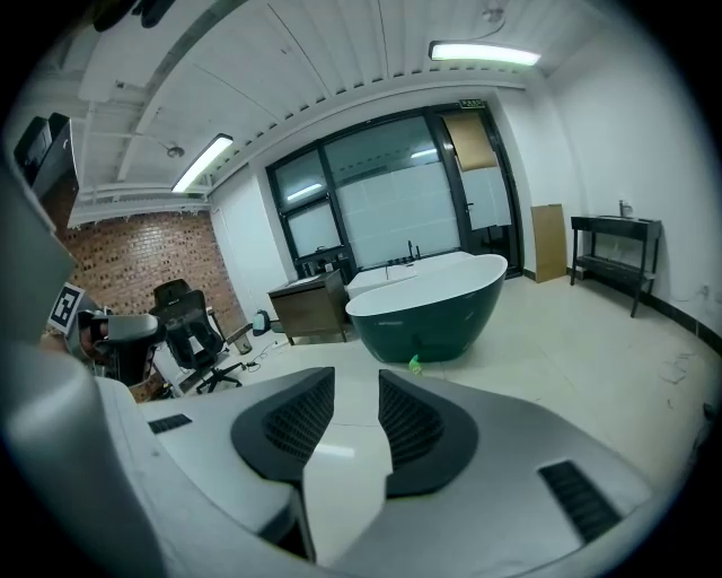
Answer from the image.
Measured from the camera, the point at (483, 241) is 1.9 m away.
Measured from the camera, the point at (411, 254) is 2.1 m away.
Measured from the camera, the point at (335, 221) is 2.2 m away.
